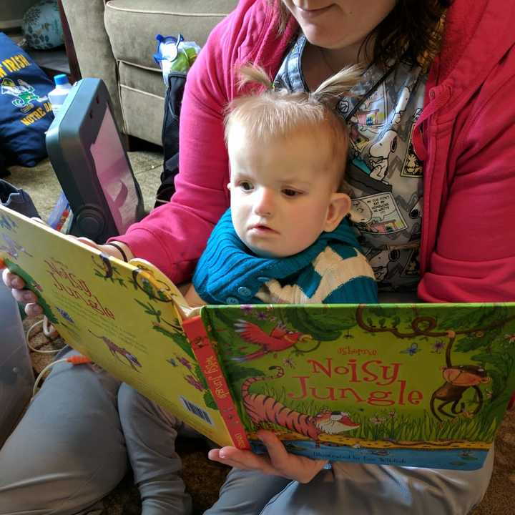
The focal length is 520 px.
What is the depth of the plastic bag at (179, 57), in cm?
148.8
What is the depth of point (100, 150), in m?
1.181
